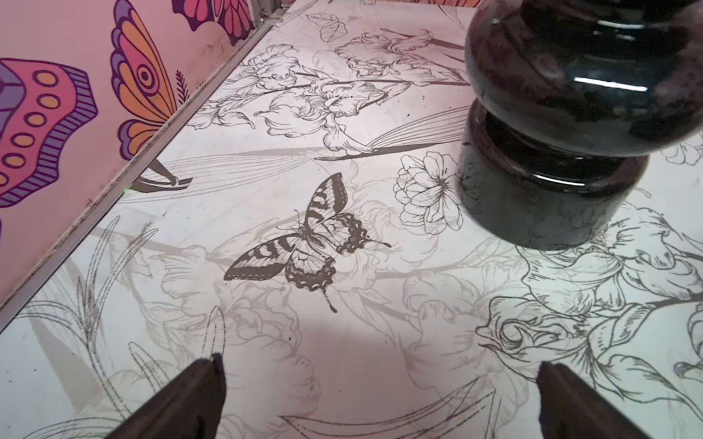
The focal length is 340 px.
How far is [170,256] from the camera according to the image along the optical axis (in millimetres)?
215

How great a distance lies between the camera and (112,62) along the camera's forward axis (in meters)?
0.300

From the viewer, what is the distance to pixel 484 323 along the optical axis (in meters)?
0.169

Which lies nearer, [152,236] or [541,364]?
[541,364]

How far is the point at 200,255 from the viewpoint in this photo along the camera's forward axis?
21.3 centimetres

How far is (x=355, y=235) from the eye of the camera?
20.7 centimetres

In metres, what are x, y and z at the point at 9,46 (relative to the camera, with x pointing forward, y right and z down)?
(0.236, -0.225, -0.109)

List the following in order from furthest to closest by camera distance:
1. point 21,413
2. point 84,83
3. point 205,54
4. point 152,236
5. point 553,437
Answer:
point 205,54 > point 84,83 > point 152,236 > point 21,413 > point 553,437

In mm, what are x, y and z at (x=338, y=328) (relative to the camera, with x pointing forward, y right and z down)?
(178, -5, 51)

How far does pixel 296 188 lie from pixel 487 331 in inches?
5.60

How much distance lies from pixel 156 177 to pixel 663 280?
319mm

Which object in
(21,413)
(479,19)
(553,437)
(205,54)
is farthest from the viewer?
(205,54)

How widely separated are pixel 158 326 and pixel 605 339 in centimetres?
22.3

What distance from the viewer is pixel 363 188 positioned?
22.6cm

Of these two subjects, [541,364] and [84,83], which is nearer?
[541,364]

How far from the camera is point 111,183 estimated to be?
1.054 ft

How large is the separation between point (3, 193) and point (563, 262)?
0.363 meters

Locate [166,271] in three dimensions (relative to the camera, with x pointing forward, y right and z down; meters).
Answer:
(0.210, -0.106, 0.027)

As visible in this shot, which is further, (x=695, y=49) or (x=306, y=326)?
(x=306, y=326)

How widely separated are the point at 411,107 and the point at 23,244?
0.300 m

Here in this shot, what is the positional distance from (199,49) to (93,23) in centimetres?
11.7

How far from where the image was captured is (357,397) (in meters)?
0.160

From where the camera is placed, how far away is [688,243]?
0.177m
